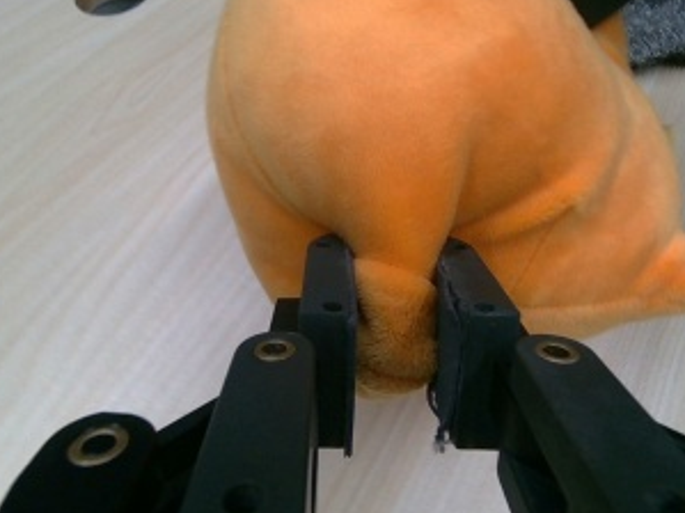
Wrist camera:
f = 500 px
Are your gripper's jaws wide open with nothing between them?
No, the jaws are closed around part of a soft orange object.

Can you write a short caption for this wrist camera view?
A black robotic gripper pinches part of a soft orange plush item on a pale wood-grain surface.

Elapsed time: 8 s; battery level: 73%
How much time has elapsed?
8 seconds

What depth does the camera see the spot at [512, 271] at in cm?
11.3 cm

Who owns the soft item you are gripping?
I can't tell from the photo who owns it.

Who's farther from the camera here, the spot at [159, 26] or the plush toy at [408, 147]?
The spot at [159, 26]

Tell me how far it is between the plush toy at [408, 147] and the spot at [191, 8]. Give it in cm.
29.4 cm

